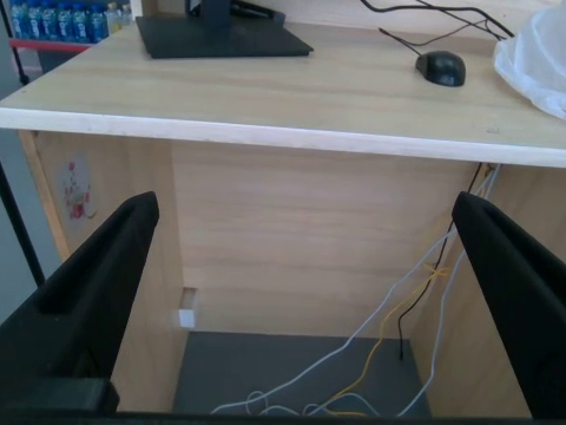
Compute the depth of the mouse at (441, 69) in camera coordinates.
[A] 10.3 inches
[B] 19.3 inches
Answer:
B
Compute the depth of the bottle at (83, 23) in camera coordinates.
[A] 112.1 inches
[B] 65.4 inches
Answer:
B
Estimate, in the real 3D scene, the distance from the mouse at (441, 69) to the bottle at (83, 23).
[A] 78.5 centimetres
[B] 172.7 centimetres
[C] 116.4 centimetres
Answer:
B
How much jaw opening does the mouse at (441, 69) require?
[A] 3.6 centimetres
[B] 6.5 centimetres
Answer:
B
